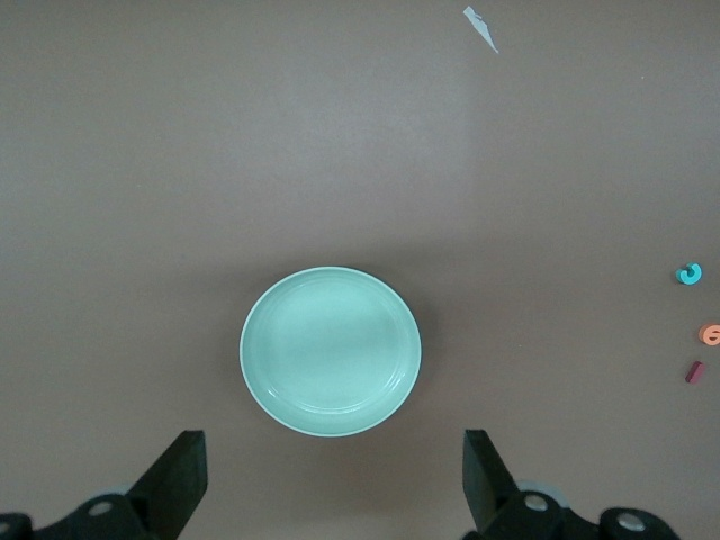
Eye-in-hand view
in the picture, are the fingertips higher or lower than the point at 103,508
higher

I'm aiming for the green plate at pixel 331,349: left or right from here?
left

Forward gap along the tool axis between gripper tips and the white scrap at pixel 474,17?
0.303 metres

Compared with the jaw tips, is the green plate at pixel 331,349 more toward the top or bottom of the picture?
top

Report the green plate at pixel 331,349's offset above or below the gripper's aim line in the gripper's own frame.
0.051 metres down

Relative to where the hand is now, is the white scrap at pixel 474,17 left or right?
right

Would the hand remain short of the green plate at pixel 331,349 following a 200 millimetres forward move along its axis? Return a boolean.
true

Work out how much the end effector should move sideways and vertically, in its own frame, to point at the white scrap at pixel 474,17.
0.122 metres right, 0.299 metres up

